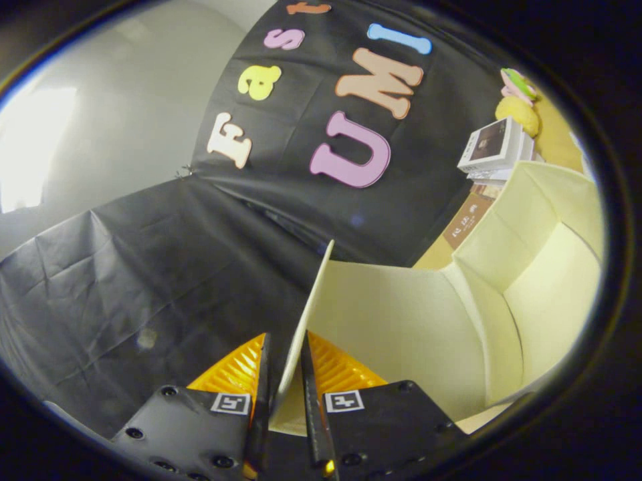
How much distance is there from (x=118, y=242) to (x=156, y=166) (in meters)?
0.73

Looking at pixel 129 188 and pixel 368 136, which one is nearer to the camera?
pixel 368 136

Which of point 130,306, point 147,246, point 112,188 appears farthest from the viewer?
point 112,188

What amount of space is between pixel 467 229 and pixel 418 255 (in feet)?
1.37

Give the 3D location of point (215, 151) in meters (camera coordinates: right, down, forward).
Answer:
(-0.577, -0.593, 1.051)

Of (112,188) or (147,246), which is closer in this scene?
(147,246)

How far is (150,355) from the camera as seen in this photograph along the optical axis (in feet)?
1.34

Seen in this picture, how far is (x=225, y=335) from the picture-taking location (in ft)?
1.90

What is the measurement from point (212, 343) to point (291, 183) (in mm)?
836

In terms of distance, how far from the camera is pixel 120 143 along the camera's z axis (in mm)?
752

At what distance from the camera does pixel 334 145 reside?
2.829 feet

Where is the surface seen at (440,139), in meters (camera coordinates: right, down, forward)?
(0.510, -0.475, 0.712)

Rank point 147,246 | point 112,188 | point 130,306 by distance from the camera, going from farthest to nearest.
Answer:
point 112,188 > point 147,246 > point 130,306

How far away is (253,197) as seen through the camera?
110.2 centimetres

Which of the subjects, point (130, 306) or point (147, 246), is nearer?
point (130, 306)

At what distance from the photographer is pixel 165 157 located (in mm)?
1069

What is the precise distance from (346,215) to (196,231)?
0.69 metres

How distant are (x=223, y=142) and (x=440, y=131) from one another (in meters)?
1.08

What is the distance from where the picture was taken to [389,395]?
0.06 m

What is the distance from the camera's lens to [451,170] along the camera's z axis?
2.470 ft

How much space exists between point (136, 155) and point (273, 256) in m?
1.16

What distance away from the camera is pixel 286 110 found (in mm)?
837

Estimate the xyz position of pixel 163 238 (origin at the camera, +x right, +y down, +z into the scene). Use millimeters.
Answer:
(-679, -19, 777)
